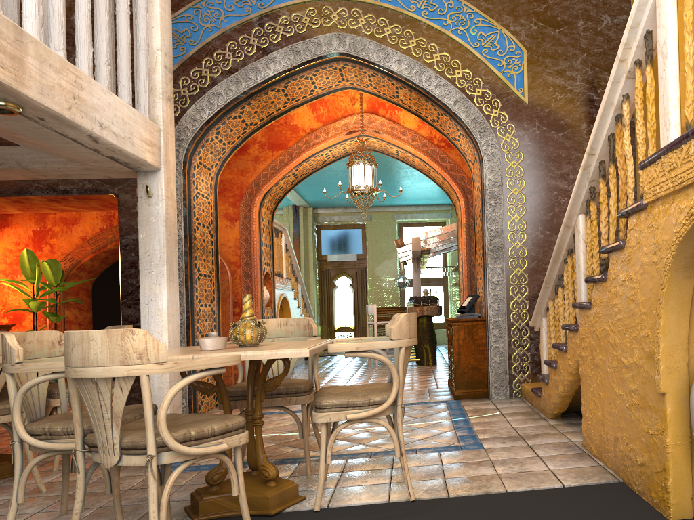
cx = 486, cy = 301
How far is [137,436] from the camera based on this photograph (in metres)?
2.69

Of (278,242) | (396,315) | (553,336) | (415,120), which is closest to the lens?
(396,315)

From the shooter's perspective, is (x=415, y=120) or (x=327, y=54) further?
(x=415, y=120)

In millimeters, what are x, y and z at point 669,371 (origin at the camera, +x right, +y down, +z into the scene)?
(996, 379, 3118)

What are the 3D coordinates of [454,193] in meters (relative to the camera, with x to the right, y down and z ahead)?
(-0.63, -2.02, 10.86)

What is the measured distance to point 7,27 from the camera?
3.05 m

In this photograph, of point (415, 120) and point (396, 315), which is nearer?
point (396, 315)

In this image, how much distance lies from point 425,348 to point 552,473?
816 cm

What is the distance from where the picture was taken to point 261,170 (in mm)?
10114

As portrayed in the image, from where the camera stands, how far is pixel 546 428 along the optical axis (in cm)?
549

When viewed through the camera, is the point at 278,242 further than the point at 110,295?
Yes

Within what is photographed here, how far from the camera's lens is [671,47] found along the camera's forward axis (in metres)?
3.08

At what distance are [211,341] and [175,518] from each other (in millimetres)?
1086

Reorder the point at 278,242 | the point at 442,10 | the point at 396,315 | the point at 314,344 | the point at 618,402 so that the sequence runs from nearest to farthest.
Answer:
the point at 314,344 → the point at 618,402 → the point at 396,315 → the point at 442,10 → the point at 278,242

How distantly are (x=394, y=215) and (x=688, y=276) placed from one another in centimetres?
1573

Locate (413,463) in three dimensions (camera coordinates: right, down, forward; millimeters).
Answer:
(-544, 1255, 4463)

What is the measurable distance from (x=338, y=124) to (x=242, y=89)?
129 inches

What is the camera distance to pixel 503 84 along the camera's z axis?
7419 mm

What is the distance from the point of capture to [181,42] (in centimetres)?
691

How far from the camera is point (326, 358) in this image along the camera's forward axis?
15.1 metres

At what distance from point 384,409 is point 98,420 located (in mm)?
1488

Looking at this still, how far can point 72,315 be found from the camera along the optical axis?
32.5 feet

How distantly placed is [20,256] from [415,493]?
8.88 m
